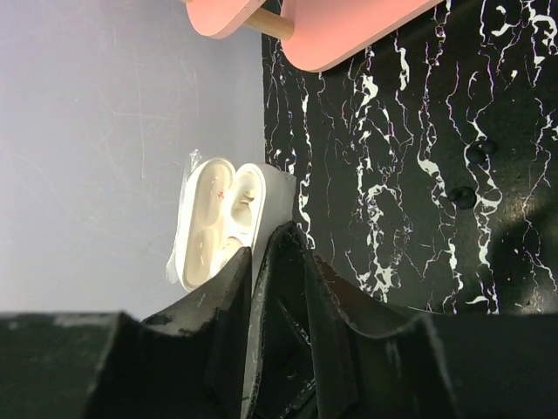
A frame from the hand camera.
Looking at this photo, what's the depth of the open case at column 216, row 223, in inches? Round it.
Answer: 6 inches
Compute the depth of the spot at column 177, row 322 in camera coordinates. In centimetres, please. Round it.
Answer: 8 centimetres
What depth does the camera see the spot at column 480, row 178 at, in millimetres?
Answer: 361 millimetres
